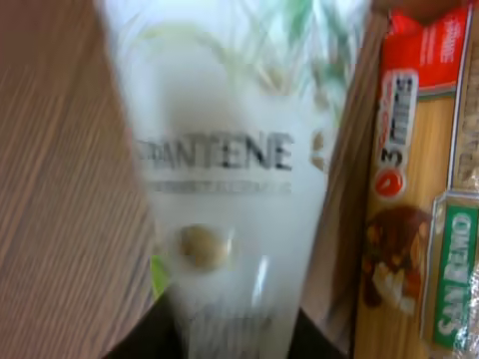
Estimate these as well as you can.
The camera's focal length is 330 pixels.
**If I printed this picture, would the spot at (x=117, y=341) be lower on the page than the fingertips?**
Yes.

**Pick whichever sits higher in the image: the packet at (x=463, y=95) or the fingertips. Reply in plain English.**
The packet at (x=463, y=95) is higher in the image.

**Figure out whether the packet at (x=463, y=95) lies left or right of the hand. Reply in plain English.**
With the gripper as reference, the packet at (x=463, y=95) sits to the right.

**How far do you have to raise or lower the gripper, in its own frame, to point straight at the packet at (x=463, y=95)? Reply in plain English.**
The TCP, moving up or down in the gripper's frame to center on the packet at (x=463, y=95), needs to go 43 mm up.

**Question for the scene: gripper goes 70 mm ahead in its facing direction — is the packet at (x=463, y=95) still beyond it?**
yes

